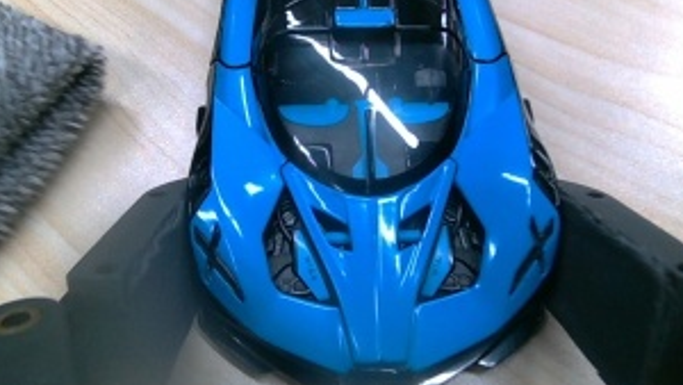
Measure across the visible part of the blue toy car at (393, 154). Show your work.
True size ≈ 5.8 cm
Edges: (194, 154), (545, 154)
Apparent size = 545 - 194 = 351 px
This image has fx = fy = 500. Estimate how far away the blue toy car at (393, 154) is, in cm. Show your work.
Distance from the camera = focal length · true size / apparent size = 500 · 5.8 / 351 = 8.3 cm
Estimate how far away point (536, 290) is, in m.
0.078
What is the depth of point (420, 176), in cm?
7.9
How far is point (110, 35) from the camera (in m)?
0.140
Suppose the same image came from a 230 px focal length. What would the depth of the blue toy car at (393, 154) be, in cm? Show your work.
Distance from the camera = focal length · true size / apparent size = 230 · 5.8 / 351 = 3.8 cm
